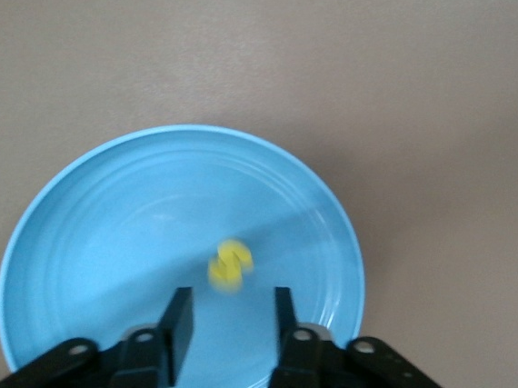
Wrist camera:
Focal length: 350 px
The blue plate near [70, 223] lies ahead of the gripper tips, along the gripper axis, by 3 cm.
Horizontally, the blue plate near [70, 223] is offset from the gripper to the left.
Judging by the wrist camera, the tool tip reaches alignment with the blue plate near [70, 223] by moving up.
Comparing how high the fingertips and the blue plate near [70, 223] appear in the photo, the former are lower.
